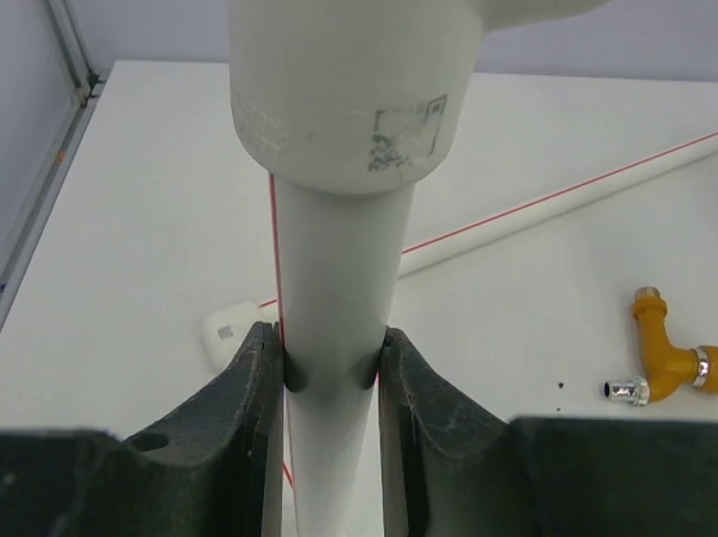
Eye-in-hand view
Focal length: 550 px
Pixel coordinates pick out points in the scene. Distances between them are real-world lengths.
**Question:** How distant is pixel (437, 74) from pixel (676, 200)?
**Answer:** Looks like 61.3 centimeters.

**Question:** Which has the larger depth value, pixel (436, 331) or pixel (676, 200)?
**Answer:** Pixel (676, 200) is the more distant one.

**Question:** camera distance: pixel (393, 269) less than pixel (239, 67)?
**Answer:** Nope.

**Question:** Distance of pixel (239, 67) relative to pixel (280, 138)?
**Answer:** Roughly 1.1 centimeters.

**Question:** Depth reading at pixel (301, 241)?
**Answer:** I'd estimate 9.2 centimeters.

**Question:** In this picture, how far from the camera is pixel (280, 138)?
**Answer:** Close to 7.3 centimeters.

